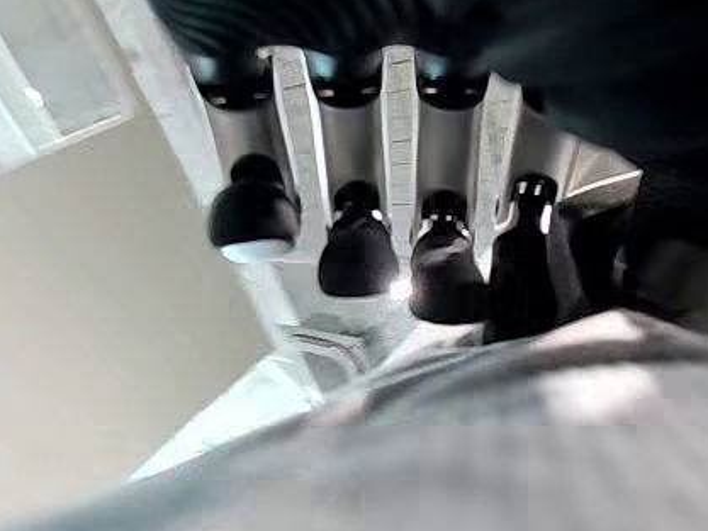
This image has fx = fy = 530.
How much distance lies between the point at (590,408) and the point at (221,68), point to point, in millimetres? Around 88 millimetres.
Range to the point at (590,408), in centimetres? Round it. Around 7 centimetres.
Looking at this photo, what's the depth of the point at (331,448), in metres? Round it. Around 0.08 metres.
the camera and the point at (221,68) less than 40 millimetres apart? No.
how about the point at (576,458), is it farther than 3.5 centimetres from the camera Yes.
